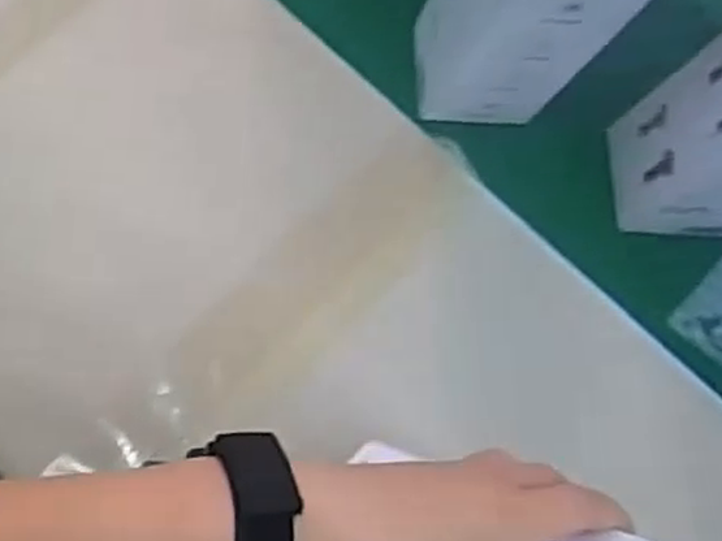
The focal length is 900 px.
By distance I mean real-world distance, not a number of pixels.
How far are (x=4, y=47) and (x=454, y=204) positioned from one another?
0.309 metres

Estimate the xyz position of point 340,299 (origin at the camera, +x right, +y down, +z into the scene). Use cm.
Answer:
(-1.6, 1.6, 55.9)

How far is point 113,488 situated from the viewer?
0.996 ft

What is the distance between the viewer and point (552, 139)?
0.654 metres

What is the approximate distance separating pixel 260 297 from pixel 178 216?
72 millimetres

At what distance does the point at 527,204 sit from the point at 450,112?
0.333 feet

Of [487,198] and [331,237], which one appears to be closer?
[331,237]

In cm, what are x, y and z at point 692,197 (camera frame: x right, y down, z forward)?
(18.3, -4.6, 58.5)

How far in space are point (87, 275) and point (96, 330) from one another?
35 mm

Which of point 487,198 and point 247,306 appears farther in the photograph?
point 487,198

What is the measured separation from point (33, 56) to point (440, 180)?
0.275 m

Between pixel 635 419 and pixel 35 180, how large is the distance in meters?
0.408

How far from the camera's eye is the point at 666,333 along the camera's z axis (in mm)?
632

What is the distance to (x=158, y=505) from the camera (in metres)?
0.308

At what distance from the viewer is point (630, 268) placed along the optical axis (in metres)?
0.635

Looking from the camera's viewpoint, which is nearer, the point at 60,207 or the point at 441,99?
the point at 60,207

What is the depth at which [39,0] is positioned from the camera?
0.548m

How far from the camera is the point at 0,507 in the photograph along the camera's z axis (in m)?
0.289

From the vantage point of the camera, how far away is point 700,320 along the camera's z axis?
625mm

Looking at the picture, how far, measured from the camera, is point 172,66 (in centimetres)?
56.0

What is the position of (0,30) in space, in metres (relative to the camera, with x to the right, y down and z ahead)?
(-0.232, -0.155, 0.540)
